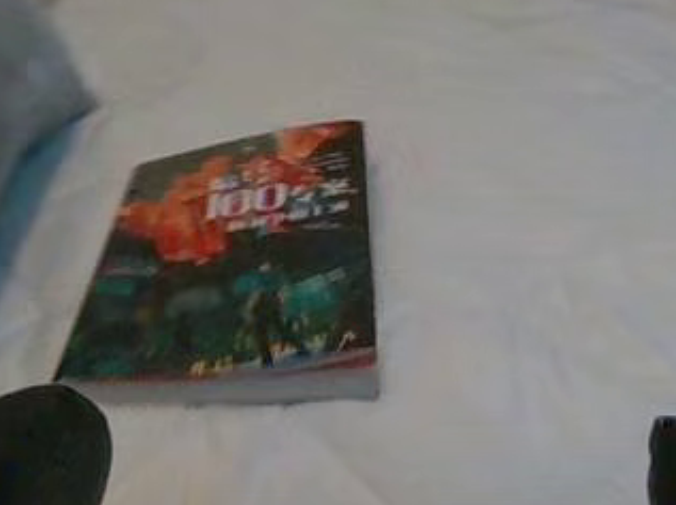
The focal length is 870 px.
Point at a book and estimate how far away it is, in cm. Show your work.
Position in the image: (233, 265)
Edges: (97, 268), (372, 259)
Apparent size = sqrt((372 - 97)^2 + (268 - 259)^2) = 275 px
True size ≈ 14.5 cm
Distance from the camera = focal length * true size / apparent size = 870 * 14.5 / 275 = 45.9 cm
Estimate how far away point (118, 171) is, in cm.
55.2
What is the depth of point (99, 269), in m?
0.453
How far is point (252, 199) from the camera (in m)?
0.476
